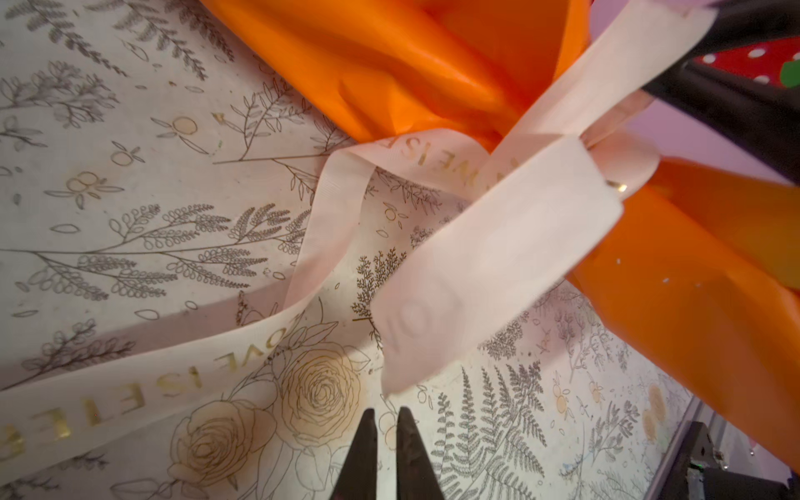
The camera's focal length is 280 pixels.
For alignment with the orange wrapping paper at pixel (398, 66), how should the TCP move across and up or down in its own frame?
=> 0.006 meters right, 0.104 meters up
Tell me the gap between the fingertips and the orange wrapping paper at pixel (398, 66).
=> 0.129 meters
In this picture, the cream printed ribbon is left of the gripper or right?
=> left
